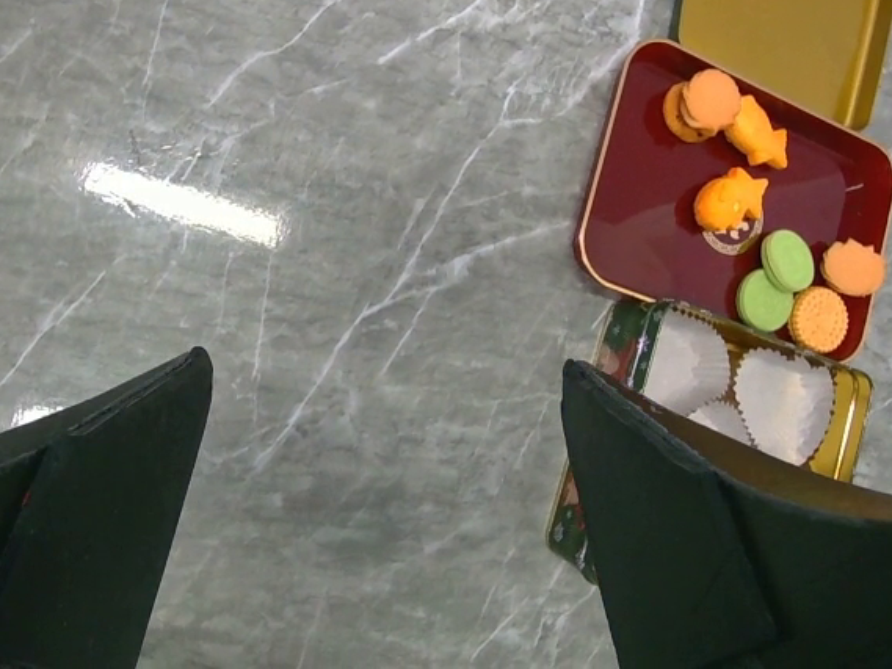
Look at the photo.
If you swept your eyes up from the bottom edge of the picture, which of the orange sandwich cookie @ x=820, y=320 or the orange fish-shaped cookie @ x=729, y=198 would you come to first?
the orange sandwich cookie
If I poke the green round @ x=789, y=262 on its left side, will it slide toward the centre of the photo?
no
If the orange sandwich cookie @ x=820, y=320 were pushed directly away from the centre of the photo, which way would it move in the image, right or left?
right
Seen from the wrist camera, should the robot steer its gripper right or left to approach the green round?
right
